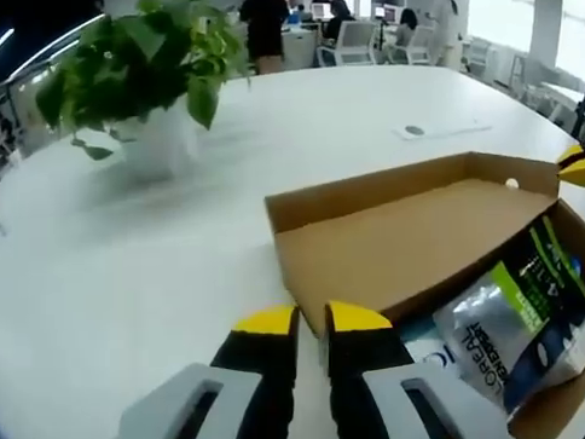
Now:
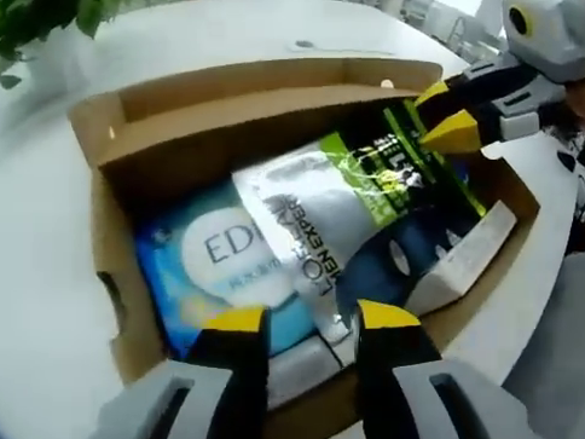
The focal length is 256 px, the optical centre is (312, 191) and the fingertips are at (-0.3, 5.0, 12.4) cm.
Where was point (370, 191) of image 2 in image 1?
[527, 307]
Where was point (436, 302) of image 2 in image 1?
[560, 381]
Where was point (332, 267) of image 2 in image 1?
[503, 373]
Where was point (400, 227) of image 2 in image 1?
[544, 332]
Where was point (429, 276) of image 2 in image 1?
[558, 362]
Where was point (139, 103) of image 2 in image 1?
[293, 211]
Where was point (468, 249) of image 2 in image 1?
[583, 335]
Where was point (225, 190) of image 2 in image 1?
[419, 323]
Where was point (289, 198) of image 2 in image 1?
[475, 327]
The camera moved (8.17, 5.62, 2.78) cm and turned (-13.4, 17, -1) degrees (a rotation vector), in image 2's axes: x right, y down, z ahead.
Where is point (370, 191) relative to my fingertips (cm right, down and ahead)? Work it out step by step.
Same point in image 1: (527, 307)
Lens distortion: too large to triangulate
Estimated depth: about 16.6 cm
Right of the camera = (x - centre x) * depth / focal length = (370 - 312) * 16.6 / 256 = 3.8 cm
Down from the camera = (y - centre y) * depth / focal length = (191 - 191) * 16.6 / 256 = 0.0 cm
From the fingertips = (right, down, depth) - fingertips = (3.8, 0.0, 16.6) - (-0.3, 5.0, 12.4) = (4.1, -5.0, 4.2) cm
Between the fingers? no
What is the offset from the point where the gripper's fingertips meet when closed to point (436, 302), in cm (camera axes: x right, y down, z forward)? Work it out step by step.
Same point in image 1: (560, 381)
Lens distortion: too large to triangulate
Estimated depth: about 13.9 cm
Right of the camera: about 8.0 cm
Down from the camera: about 7.2 cm
From the fingertips = (right, down, depth) - fingertips = (8.0, 7.2, 13.9) - (-0.3, 5.0, 12.4) = (8.3, 2.2, 1.5) cm
Between the fingers? no
